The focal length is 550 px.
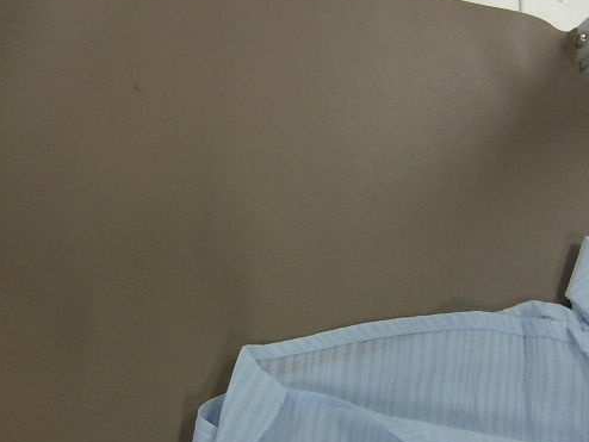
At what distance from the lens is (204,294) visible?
9.63 inches

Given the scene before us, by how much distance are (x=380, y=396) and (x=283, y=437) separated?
0.048 m

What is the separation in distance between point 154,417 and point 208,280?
0.200ft

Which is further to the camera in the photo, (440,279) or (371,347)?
(440,279)

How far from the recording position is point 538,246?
0.299 m

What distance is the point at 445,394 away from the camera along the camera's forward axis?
25.8cm

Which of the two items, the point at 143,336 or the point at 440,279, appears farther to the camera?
the point at 440,279

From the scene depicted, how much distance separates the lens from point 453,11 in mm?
340

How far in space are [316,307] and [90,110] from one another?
0.142 meters

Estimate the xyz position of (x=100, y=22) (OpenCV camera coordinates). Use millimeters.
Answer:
(-98, -101, 276)

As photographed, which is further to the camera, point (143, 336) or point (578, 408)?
point (578, 408)

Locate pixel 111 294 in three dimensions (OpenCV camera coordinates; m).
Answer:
(-0.078, 0.032, 0.234)

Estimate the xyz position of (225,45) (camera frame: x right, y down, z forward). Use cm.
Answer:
(-3.6, -9.3, 29.1)

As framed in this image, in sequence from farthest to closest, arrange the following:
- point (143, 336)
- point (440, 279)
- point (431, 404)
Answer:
point (440, 279) → point (431, 404) → point (143, 336)

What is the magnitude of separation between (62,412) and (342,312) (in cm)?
12.6

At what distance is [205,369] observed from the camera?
23.5 centimetres

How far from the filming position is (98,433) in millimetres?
216

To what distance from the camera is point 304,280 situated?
0.259m

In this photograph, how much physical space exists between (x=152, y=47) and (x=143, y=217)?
92 mm

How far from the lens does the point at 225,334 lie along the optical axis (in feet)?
0.793

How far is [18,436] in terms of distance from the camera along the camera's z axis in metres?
0.208

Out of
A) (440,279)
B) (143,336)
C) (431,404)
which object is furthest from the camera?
(440,279)

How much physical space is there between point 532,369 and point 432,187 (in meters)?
0.101
